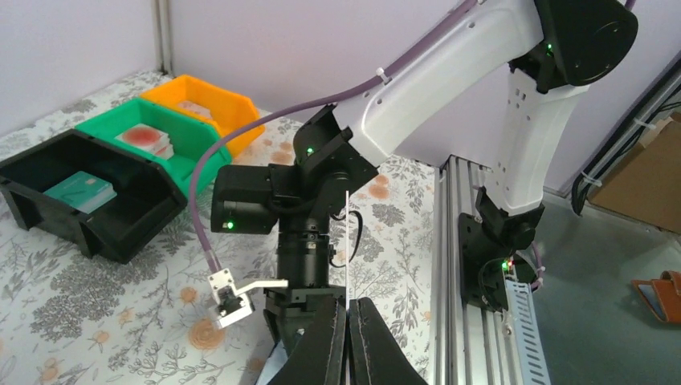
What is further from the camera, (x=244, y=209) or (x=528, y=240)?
(x=528, y=240)

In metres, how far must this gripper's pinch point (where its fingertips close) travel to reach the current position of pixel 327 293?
0.255

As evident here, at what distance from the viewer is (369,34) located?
0.709 m

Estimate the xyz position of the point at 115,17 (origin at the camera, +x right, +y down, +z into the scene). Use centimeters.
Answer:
(-43.9, -33.8, 66.5)

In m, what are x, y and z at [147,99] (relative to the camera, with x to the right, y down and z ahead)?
(-0.325, -0.153, 0.575)

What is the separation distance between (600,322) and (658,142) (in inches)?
16.09

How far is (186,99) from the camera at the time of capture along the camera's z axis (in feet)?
2.211

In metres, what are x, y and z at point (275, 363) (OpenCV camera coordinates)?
(-0.074, 0.192, 0.385)

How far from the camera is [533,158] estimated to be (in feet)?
1.306

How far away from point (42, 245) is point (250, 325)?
0.905 ft

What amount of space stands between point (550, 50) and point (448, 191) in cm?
45.6

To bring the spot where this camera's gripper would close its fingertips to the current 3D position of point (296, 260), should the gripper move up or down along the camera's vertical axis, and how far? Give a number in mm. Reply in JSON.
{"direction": "down", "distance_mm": 34}

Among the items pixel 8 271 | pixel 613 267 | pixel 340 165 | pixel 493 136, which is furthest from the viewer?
pixel 493 136

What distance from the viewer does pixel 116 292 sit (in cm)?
40.2

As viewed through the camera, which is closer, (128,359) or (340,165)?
(340,165)

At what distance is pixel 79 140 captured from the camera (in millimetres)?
470

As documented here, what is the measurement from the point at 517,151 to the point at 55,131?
70.5cm

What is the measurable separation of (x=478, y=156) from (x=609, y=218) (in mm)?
324

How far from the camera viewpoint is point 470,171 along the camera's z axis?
0.799 meters

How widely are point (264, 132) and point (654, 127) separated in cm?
77.7

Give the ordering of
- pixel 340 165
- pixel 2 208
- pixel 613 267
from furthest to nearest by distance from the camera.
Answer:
1. pixel 613 267
2. pixel 2 208
3. pixel 340 165

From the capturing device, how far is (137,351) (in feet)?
1.188

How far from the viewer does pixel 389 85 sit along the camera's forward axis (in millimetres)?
294

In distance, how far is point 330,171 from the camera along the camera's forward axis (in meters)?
0.309

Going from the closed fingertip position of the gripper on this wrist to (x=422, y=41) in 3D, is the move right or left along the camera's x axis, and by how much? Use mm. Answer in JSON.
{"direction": "right", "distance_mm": 66}

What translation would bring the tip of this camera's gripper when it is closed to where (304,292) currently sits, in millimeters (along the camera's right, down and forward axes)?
(-37, 61, 233)
